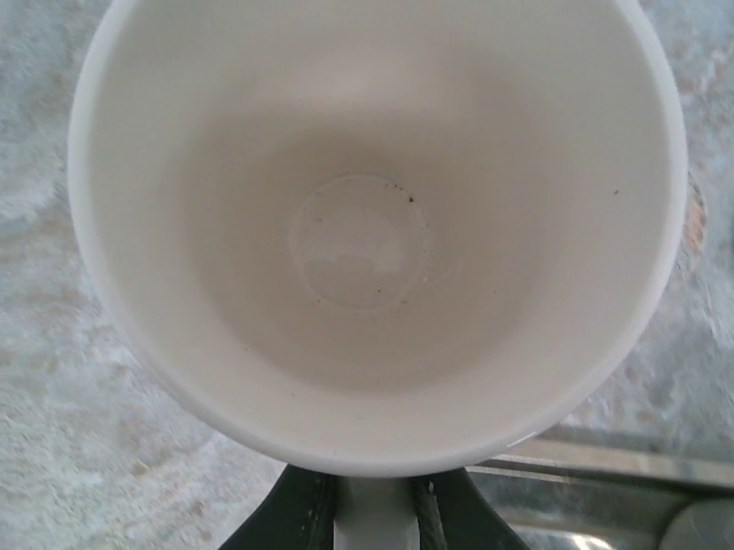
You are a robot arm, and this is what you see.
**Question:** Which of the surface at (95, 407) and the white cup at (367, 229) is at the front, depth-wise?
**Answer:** The white cup at (367, 229)

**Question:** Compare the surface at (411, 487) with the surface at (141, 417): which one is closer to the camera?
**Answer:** The surface at (411, 487)

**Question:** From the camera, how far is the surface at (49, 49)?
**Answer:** 253 mm

